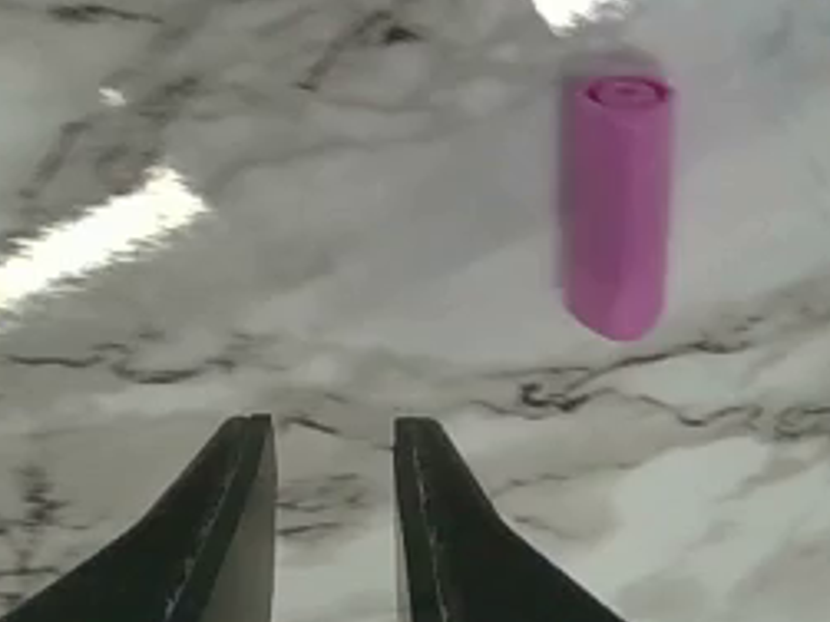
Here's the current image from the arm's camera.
length the pink cap at pixel [616, 117] please
Measure in centimetres. Just the number. 3
What is the distance between the camera and the pink cap at pixel [616, 117]? Measure in centimetres. Just the number. 15
